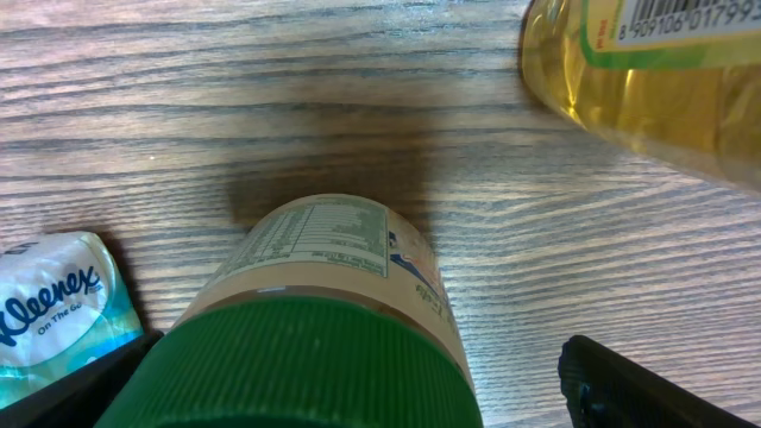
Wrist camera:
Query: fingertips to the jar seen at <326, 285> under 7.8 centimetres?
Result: Yes
